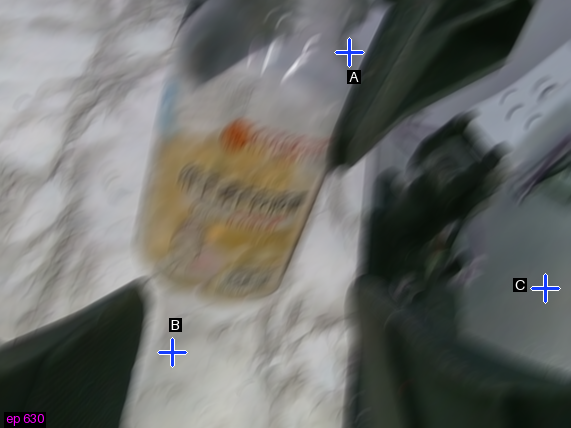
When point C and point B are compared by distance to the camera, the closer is point B.
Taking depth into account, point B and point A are 27.4 centimetres apart.
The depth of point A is 10.4 centimetres.
